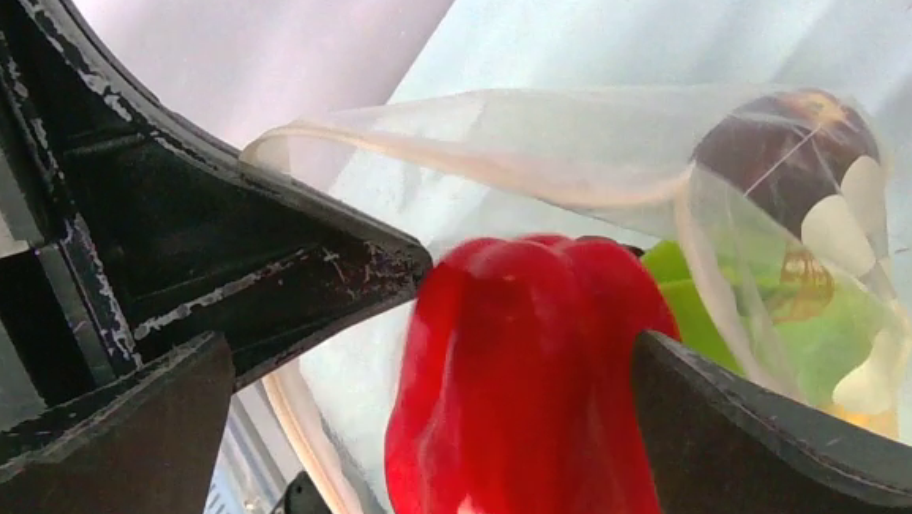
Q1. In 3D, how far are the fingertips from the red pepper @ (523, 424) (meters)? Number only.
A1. 0.026

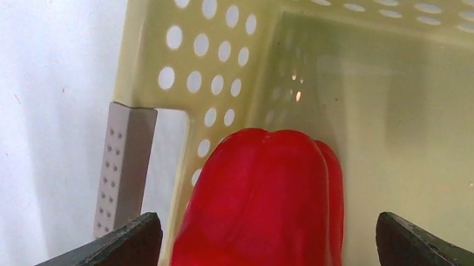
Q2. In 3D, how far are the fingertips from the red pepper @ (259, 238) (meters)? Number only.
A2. 0.014

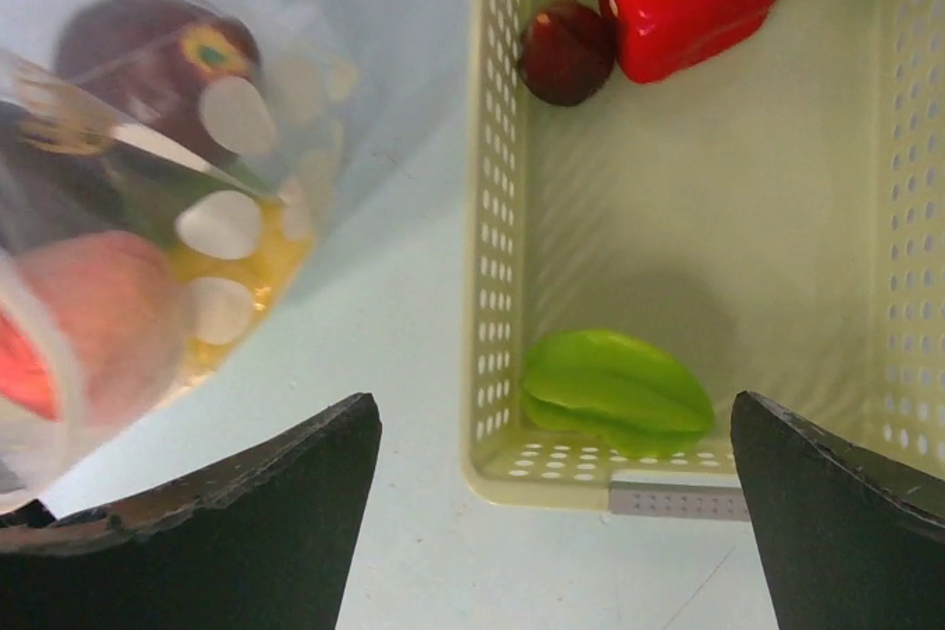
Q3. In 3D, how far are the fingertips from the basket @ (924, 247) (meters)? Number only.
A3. 0.213

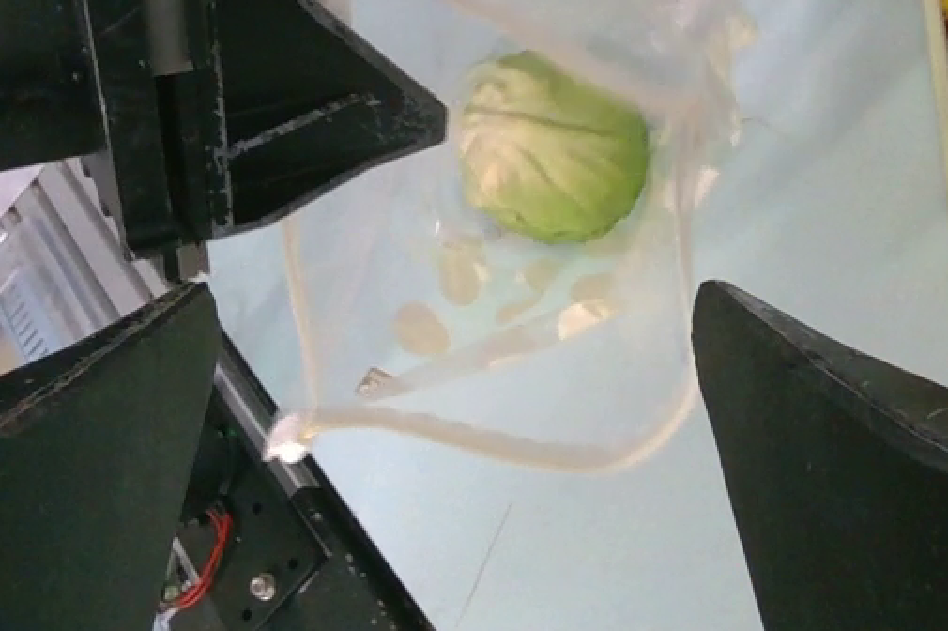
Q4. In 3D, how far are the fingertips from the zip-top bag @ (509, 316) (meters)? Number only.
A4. 0.304

